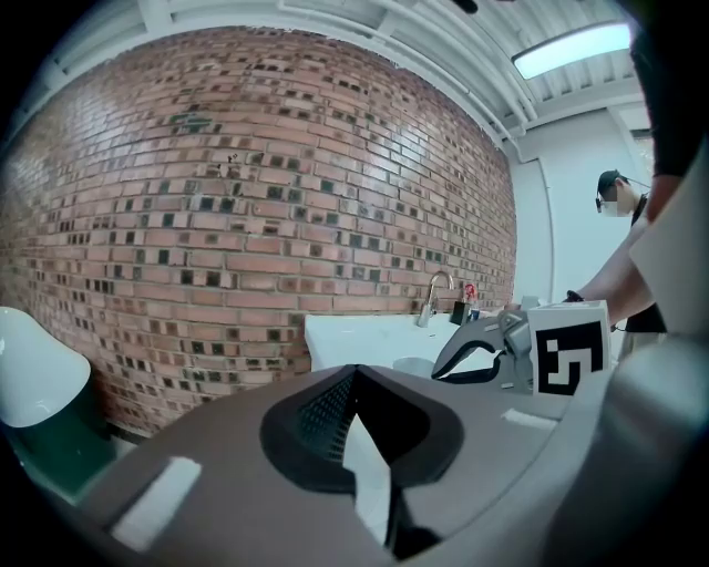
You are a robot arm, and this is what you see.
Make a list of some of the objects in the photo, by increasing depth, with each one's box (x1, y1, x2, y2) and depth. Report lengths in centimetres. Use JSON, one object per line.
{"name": "white sink", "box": [305, 313, 496, 372], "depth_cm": 54.2}
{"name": "silver faucet", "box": [417, 270, 454, 328], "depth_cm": 70.2}

